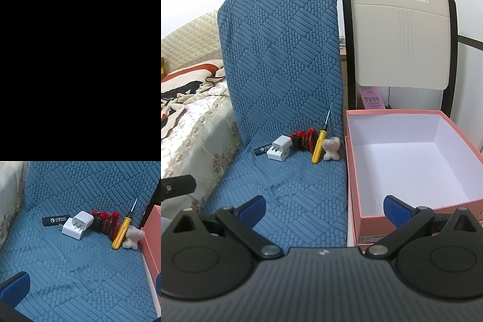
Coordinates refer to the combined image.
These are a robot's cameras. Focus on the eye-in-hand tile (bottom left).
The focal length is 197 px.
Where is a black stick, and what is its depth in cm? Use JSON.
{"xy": [54, 220], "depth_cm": 53.3}
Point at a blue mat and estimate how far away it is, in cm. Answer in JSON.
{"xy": [83, 169], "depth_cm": 49.7}
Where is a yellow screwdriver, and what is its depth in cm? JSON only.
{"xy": [121, 233], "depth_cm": 52.3}
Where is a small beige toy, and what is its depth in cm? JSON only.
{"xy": [133, 239], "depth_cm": 52.5}
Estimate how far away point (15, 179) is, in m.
0.459
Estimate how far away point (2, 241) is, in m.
0.408
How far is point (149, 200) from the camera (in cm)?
55.0
